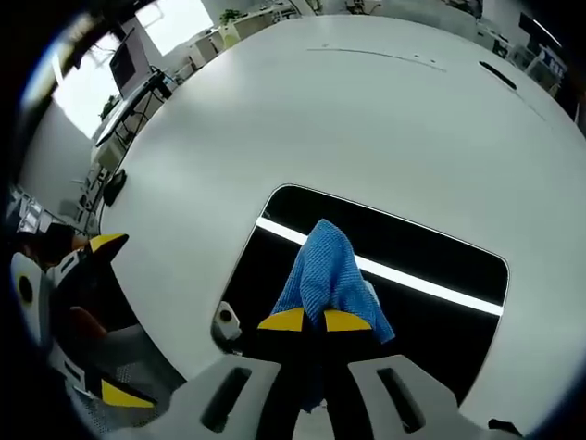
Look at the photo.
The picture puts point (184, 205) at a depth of 8.5 inches.
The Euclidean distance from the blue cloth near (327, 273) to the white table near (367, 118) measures 7.2 inches.
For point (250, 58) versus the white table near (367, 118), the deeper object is point (250, 58).
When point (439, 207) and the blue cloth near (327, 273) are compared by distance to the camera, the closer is the blue cloth near (327, 273).
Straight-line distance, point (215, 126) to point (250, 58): 11.3 inches.
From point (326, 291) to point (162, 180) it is 11.6 inches.
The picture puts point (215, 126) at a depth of 10.3 inches.
